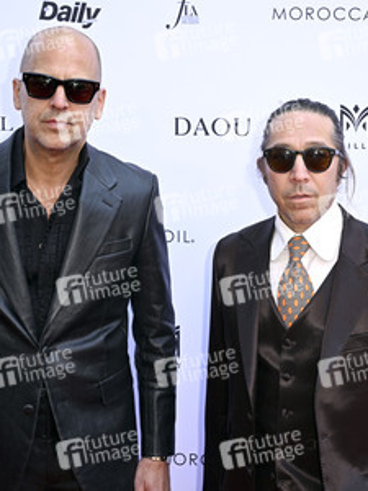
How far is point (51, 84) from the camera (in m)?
1.816
